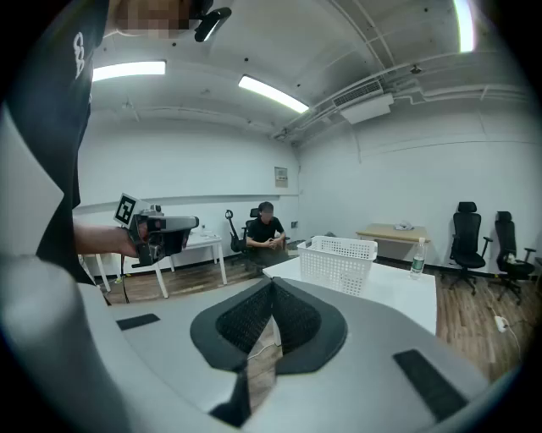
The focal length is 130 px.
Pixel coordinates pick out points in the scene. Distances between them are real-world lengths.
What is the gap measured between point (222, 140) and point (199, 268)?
2785 millimetres

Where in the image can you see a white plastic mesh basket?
(340, 265)

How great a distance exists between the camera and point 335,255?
479 millimetres

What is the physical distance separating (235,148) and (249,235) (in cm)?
208.6

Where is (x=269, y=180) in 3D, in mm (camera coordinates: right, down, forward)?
(-66, -918, 3216)

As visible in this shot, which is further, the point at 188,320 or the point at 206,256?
the point at 206,256

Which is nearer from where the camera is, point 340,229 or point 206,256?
point 206,256

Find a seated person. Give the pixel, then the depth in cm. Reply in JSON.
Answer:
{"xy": [267, 229], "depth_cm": 188.3}

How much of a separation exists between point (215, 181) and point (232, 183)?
0.369 meters

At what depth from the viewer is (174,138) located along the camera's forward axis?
6.391 feet

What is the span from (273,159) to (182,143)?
7.120 ft

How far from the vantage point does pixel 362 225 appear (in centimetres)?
244.0

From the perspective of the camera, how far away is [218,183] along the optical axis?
2.535 meters

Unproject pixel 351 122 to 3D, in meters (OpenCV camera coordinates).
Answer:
(1.648, -1.955, 2.049)

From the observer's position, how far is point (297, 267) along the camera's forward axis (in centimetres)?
82.7

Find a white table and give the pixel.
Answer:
(398, 292)

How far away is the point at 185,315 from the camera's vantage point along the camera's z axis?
3.625ft

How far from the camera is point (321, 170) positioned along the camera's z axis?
10.253 ft

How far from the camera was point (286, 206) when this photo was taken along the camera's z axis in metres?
3.578

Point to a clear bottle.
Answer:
(417, 256)
